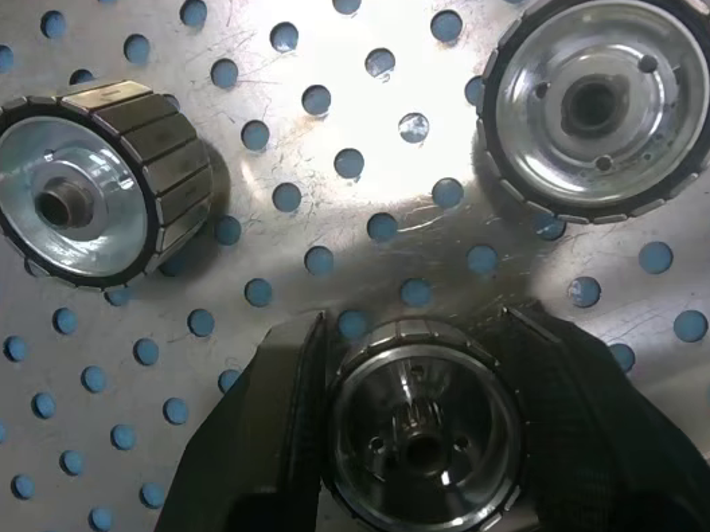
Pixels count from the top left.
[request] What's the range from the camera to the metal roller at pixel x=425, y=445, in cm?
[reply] 9.4cm
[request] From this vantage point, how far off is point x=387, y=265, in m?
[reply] 0.111m
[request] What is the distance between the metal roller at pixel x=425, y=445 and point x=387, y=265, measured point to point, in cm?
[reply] 3.7cm
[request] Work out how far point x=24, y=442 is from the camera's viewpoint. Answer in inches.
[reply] 5.1in
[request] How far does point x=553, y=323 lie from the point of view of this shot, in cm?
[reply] 10.1cm
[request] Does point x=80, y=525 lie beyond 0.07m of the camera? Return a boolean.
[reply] true
